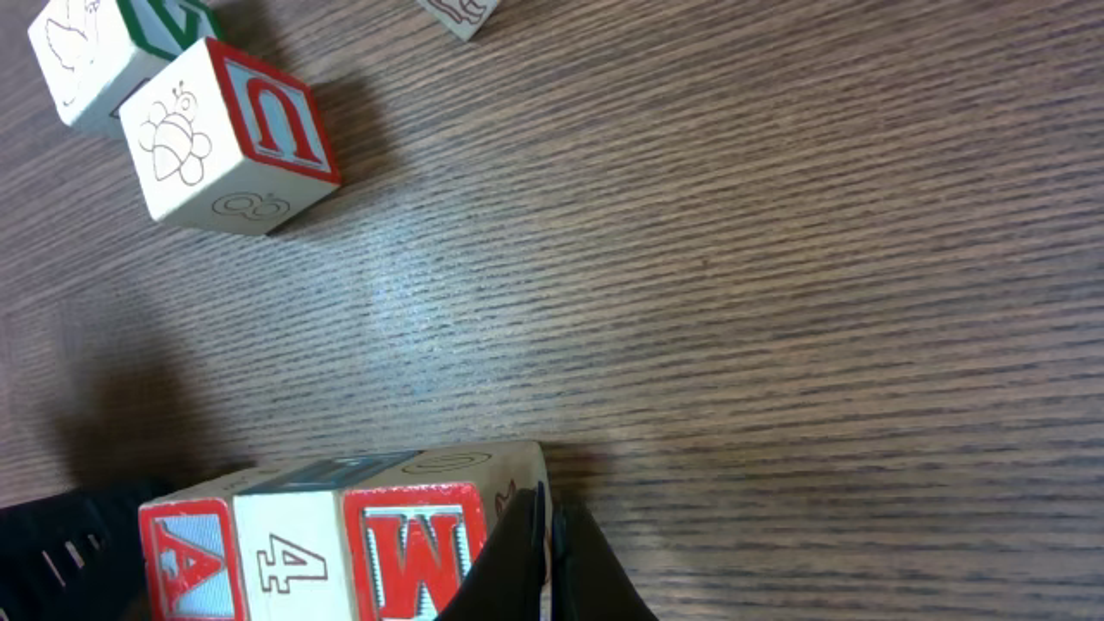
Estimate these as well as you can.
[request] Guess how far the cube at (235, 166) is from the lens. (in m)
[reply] 0.114 metres.
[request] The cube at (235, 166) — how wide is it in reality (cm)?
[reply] 4.1 centimetres.
